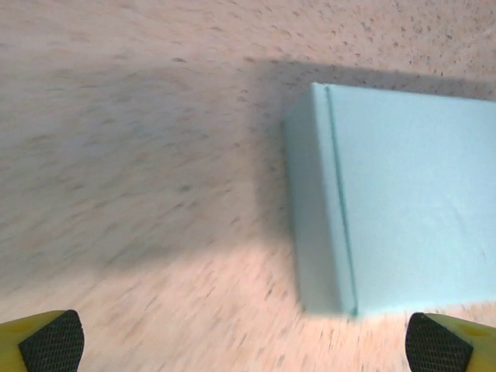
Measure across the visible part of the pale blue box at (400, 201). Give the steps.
Actual size ≈ 10.1 cm
Edge pixels: (400, 92), (400, 311)
Size in the image = 311 − 92 = 219 px
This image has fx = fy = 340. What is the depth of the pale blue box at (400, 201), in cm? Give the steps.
Depth = focal length × actual size ÷ size in the image = 340 × 10.1 ÷ 219 = 15.7 cm
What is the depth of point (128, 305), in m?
0.149
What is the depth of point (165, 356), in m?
0.149
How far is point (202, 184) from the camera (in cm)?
16.9
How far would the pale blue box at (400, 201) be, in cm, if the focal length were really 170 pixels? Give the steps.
Depth = focal length × actual size ÷ size in the image = 170 × 10.1 ÷ 219 = 7.8 cm
